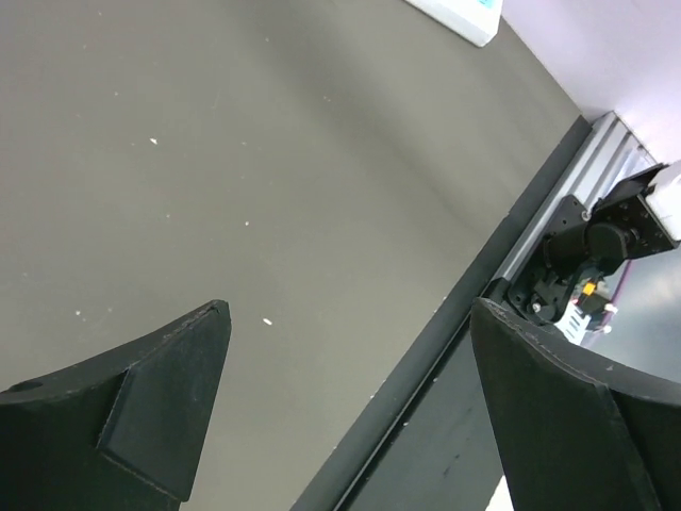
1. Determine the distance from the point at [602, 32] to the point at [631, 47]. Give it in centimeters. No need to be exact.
About 4 cm apart.
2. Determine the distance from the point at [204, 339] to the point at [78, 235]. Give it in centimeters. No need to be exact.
About 26 cm apart.
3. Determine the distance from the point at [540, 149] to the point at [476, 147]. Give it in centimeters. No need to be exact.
About 11 cm apart.
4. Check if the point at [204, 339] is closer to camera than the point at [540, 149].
Yes
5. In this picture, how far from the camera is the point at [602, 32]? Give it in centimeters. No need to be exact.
It's about 59 cm away.
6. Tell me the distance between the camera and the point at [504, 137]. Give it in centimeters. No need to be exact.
Somewhere near 54 cm.
